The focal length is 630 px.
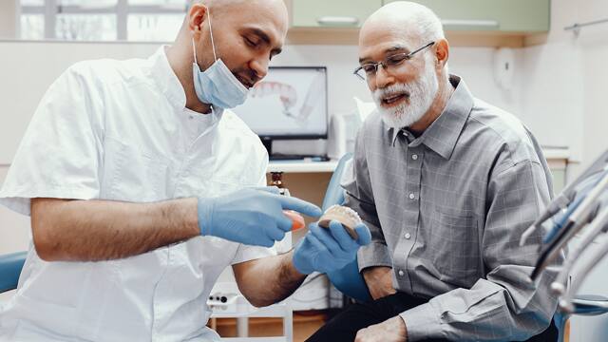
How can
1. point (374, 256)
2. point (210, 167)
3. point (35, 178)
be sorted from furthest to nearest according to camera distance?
point (374, 256) → point (210, 167) → point (35, 178)

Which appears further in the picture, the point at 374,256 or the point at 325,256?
the point at 374,256

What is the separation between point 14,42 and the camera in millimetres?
2943

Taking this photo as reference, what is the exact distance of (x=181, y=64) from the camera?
4.49 ft

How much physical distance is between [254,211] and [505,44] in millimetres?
2808

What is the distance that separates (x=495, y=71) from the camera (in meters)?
3.52

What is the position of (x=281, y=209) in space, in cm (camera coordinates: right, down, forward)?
(-4, 7, 119)

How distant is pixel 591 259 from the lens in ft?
1.90

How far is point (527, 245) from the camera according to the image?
1288mm

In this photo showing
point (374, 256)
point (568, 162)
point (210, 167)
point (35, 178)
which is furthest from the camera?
point (568, 162)

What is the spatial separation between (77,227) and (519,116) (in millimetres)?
2969

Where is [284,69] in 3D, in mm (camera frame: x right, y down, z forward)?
(-99, -514, 3193)

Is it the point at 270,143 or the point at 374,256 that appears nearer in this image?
the point at 374,256

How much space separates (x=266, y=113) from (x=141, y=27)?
773 millimetres

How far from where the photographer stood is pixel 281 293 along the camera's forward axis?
1412mm

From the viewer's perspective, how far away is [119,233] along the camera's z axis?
1126 mm

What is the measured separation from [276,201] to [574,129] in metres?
2.45

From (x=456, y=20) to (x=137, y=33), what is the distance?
162 cm

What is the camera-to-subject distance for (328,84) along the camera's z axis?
3.37m

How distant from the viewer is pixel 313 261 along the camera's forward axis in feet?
4.22

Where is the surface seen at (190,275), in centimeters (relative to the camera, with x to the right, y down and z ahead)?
(-24, 22, 133)

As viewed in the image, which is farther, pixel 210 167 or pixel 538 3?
pixel 538 3

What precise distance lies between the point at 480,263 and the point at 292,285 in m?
0.43
